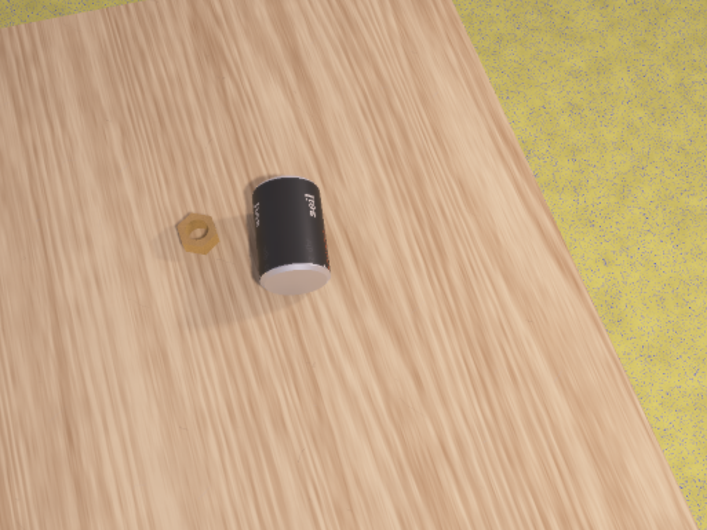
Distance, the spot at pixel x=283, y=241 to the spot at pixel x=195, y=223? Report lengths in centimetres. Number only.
13.0
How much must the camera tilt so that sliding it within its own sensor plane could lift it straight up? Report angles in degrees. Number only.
65
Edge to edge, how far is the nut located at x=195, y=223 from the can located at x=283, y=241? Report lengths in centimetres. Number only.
4.4
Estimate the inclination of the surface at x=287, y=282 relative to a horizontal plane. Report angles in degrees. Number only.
90
